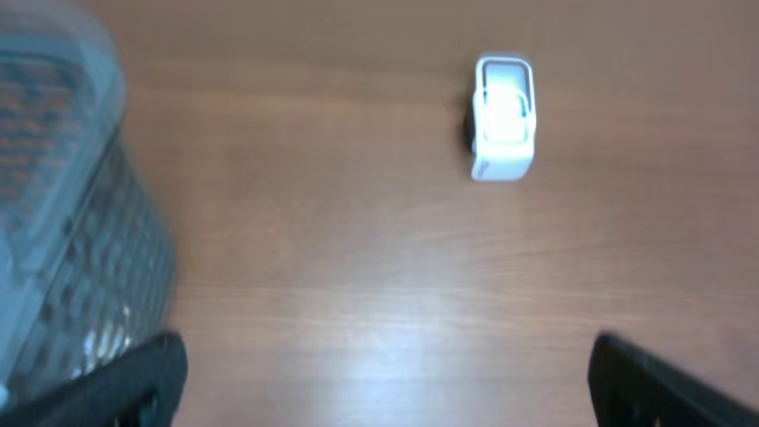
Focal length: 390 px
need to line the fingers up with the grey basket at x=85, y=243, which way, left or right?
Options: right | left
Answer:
left
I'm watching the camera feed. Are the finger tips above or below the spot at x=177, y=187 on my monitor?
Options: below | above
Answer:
below
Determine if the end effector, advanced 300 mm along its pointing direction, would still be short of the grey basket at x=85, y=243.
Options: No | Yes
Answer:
No
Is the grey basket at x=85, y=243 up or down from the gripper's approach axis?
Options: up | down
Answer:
down
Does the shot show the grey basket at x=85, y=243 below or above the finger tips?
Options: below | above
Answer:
above
